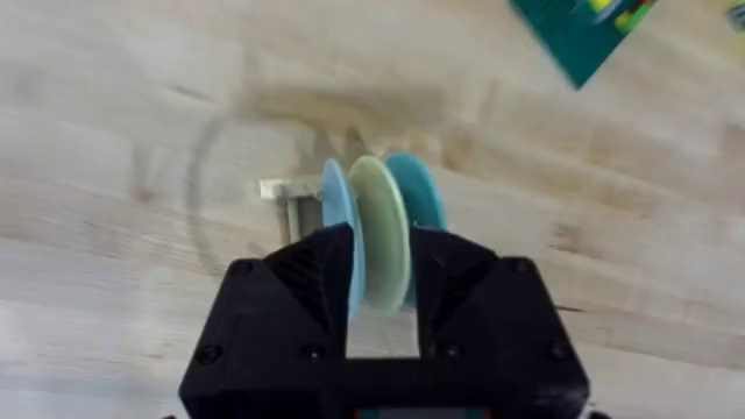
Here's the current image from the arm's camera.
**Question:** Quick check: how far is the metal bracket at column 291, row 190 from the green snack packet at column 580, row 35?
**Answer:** approximately 30.4 cm

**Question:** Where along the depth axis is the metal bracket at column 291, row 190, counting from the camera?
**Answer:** approximately 35.3 cm

